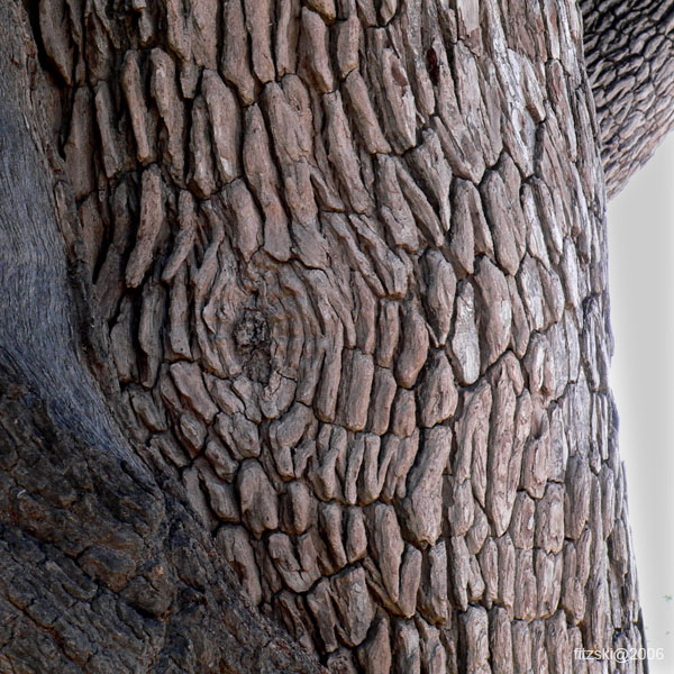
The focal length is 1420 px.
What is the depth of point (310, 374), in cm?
107.0
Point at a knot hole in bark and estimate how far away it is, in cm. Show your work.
Pixel: (254, 345)
Opposite edges: (249, 309), (258, 381)
Size in the image = √((258 − 249)² + (381 − 309)²) = 73 px
Real size ≈ 5.5 cm
Depth = focal length × real size ÷ size in the image = 1420 × 5.5 ÷ 73 = 107.0 cm
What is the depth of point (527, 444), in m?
1.09
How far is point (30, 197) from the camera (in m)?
1.03
